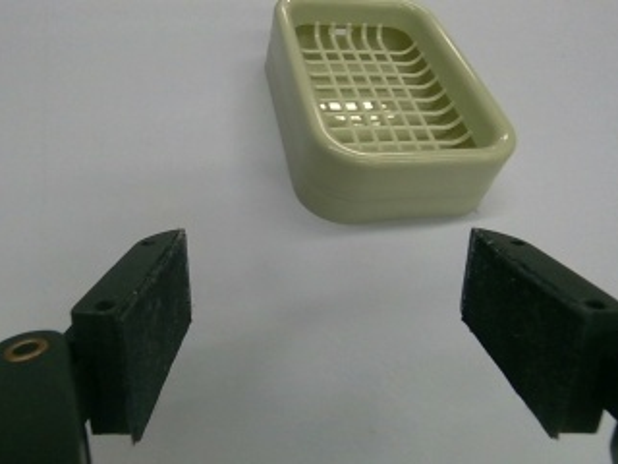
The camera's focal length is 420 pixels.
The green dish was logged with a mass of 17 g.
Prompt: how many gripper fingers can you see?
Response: Two gripper fingers are visible.

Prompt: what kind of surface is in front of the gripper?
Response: It's a plain, smooth, pale grey or white surface.

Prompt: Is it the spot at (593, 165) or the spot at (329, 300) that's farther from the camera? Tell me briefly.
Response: The spot at (593, 165) lies farther out.

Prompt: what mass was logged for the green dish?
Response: 17 g

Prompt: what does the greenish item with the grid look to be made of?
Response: Glossy plastic

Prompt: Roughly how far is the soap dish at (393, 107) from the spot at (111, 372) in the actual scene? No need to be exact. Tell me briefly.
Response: Straight line: 171 millimeters.

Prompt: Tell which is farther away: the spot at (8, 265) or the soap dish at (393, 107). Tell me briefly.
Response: The soap dish at (393, 107) is farther.

